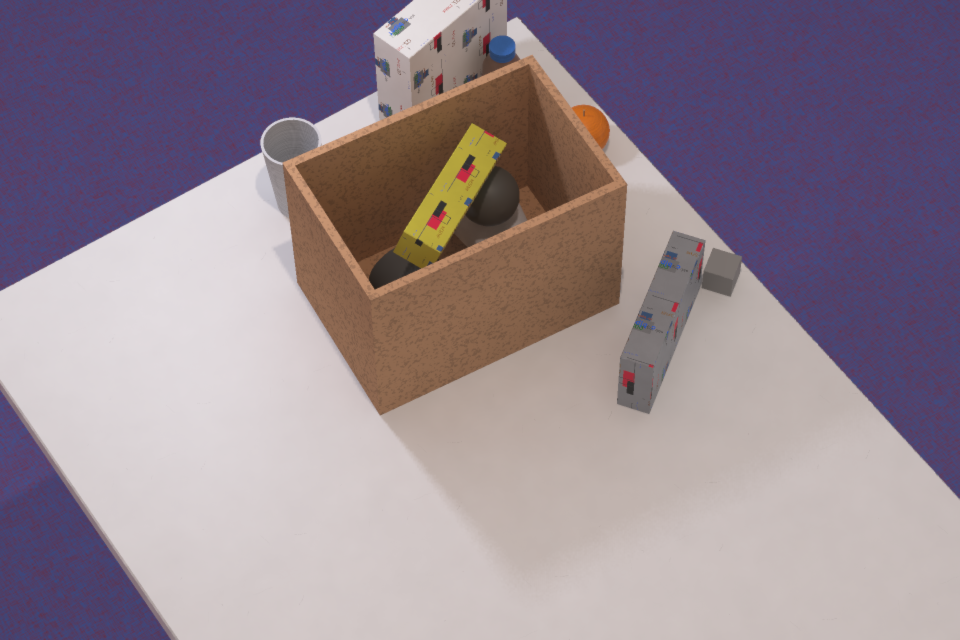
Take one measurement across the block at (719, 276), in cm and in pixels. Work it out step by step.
Physical span: about 4.5 cm
Edge pixels: (715, 291), (727, 252)
Span in pixels = sqrt((727 - 715)^2 + (291 - 252)^2) = 41 px
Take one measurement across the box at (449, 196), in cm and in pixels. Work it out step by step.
Physical span: about 4.4 cm
Edge pixels: (432, 186), (468, 208)
Span in pixels = sqrt((468 - 432)^2 + (208 - 186)^2) = 42 px
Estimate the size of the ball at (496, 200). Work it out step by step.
Physical span: about 6.1 cm
Edge pixels: (482, 225), (512, 176)
Span in pixels = sqrt((512 - 482)^2 + (225 - 176)^2) = 57 px
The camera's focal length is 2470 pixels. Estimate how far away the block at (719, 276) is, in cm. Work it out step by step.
Depth = focal length * physical span / span in pixels = 2470 * 4.5 / 41 = 271.1 cm
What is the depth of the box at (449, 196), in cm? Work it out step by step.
Depth = focal length * physical span / span in pixels = 2470 * 4.4 / 42 = 258.8 cm
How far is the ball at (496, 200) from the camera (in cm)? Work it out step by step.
Depth = focal length * physical span / span in pixels = 2470 * 6.1 / 57 = 264.3 cm
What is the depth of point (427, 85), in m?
2.77
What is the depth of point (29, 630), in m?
3.45
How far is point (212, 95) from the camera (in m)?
3.99
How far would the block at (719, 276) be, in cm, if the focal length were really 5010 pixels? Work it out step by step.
Depth = focal length * physical span / span in pixels = 5010 * 4.5 / 41 = 549.9 cm
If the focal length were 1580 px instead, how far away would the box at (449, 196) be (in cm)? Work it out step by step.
Depth = focal length * physical span / span in pixels = 1580 * 4.4 / 42 = 165.5 cm
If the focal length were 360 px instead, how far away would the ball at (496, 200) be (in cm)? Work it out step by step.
Depth = focal length * physical span / span in pixels = 360 * 6.1 / 57 = 38.5 cm
